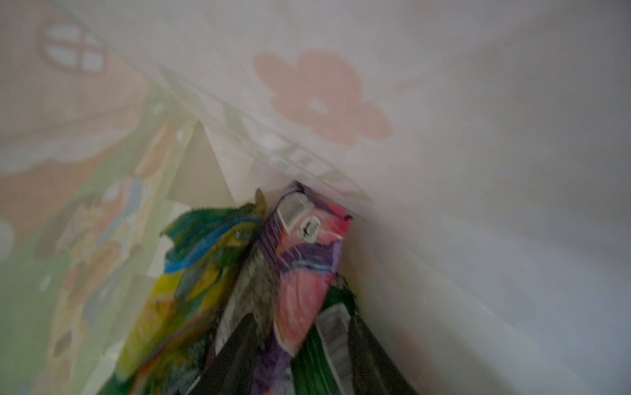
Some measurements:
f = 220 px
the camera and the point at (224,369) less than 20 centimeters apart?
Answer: yes
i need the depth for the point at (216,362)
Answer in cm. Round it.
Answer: roughly 7 centimeters
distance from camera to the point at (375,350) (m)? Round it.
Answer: roughly 0.07 meters
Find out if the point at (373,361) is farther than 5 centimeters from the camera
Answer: yes
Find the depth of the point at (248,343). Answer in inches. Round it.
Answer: roughly 3 inches
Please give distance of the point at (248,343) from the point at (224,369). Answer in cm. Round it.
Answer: roughly 2 centimeters
